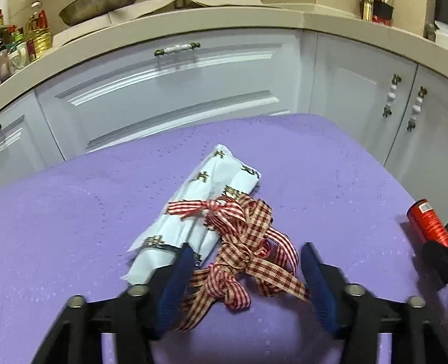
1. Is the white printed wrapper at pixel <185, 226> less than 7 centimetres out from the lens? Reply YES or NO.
NO
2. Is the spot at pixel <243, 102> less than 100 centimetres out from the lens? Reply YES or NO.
YES
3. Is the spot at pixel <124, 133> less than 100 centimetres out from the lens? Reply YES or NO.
YES
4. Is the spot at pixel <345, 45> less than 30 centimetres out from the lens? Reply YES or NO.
NO
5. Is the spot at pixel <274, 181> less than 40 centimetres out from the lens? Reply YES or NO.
YES
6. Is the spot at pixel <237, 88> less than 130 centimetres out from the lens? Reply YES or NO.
YES
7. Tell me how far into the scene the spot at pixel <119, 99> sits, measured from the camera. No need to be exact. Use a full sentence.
In camera coordinates, the spot at pixel <119, 99> has a depth of 51 centimetres.
